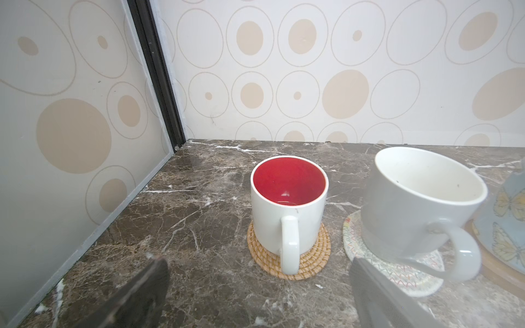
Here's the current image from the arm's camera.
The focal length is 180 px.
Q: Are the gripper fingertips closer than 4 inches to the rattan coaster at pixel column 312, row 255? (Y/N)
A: N
